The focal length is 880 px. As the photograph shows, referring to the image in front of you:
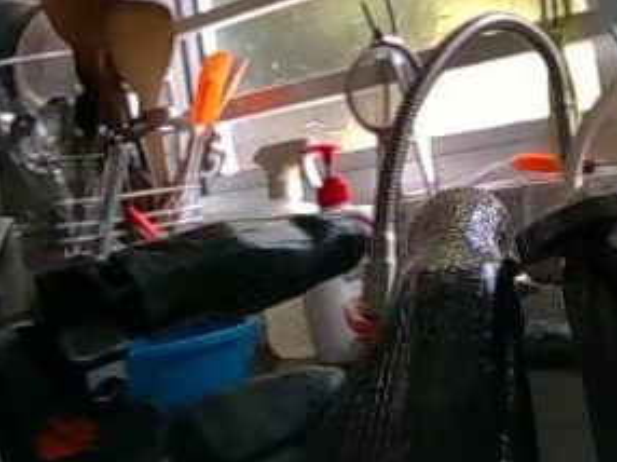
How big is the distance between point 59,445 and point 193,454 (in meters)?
0.046

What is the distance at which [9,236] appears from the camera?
0.913ft

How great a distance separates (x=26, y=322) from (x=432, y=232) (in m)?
0.152

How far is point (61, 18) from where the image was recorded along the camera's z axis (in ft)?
2.565

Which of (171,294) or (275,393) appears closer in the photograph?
(171,294)

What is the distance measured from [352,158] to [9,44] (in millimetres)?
367

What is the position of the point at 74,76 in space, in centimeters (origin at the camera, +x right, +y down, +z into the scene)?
(-22.0, -14.9, 84.7)

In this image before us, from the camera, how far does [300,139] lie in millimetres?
829

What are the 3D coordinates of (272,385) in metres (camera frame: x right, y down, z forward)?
(-0.010, 0.046, 0.267)

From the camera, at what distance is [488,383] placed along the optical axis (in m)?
0.065

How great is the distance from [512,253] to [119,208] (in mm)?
787

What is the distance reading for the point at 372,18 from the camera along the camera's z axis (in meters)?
0.805

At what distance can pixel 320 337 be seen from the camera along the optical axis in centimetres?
76.9

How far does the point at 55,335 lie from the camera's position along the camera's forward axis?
0.207 m

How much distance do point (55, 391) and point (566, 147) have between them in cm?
50.4

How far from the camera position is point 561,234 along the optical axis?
90mm

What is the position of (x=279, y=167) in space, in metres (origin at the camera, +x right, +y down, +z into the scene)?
(-0.027, -0.064, 0.845)

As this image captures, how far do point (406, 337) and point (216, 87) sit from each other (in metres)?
0.841

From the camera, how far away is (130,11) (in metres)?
0.778
